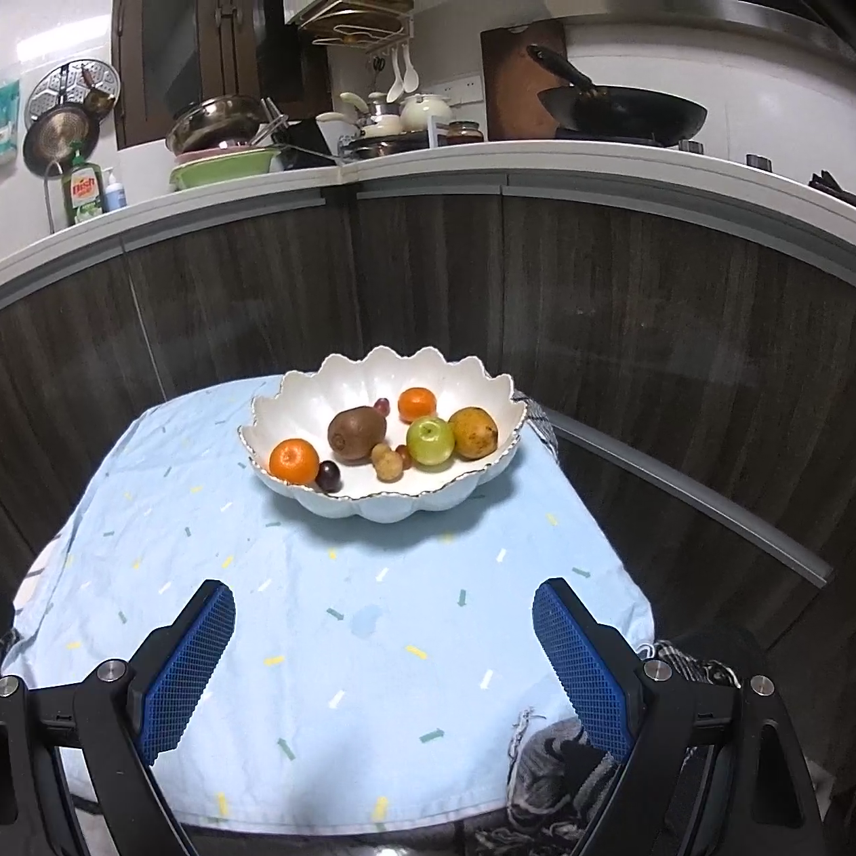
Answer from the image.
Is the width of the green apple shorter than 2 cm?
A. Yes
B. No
B
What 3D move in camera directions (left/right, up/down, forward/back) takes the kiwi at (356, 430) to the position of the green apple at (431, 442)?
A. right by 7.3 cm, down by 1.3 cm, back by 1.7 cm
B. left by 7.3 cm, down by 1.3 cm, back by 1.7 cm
A
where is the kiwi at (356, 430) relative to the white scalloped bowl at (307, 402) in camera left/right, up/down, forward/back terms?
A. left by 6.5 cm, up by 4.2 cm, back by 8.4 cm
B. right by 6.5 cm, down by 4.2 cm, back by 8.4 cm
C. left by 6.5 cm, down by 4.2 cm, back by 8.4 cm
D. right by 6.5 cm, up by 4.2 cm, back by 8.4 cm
B
